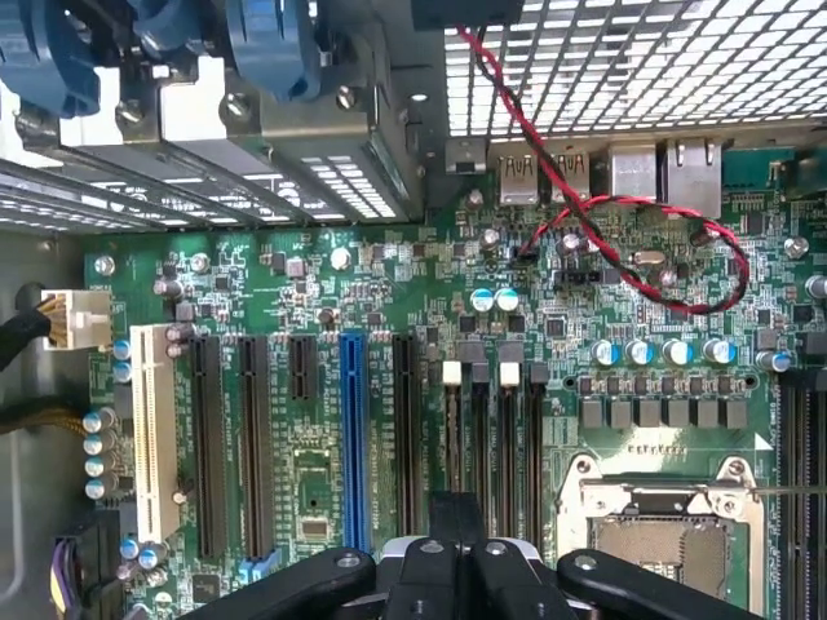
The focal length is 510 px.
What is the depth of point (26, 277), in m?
0.19
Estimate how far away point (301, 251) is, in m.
0.20
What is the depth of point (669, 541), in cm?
19.3
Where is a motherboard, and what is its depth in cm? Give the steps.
Position in the image: (297, 381)
Edge pixels: (91, 385), (816, 382)
Size in pixels = sqrt((816 - 91)**2 + (385 - 382)**2) = 725 px
True size ~ 27.8 cm
Depth = focal length * true size / size in pixels = 510 * 27.8 / 725 = 19.6 cm
